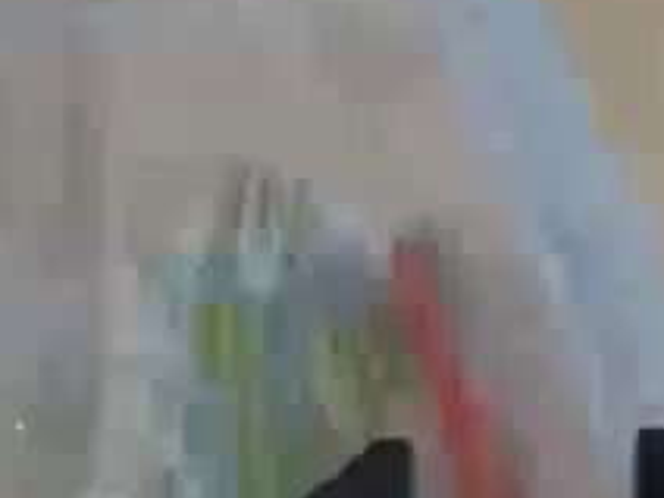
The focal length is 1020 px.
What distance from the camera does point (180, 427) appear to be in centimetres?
20.6

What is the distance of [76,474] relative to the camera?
20.0cm

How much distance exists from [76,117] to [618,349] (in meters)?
0.142

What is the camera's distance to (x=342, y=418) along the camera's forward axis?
20.5cm

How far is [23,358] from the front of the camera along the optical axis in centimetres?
21.6

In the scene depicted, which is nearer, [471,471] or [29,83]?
[471,471]

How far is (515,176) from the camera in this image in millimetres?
245

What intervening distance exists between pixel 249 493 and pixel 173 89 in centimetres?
11.3

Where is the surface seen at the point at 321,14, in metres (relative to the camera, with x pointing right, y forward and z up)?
(-0.002, 0.282, 0.063)

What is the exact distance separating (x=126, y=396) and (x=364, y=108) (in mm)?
96

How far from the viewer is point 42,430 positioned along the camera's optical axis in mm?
206

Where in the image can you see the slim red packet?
(487, 480)

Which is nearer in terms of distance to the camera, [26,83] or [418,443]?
[418,443]

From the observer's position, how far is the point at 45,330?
0.221 m

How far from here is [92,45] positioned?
274 mm

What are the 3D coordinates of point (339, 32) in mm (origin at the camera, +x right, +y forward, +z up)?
(3, 277, 57)

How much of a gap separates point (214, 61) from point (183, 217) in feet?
0.173
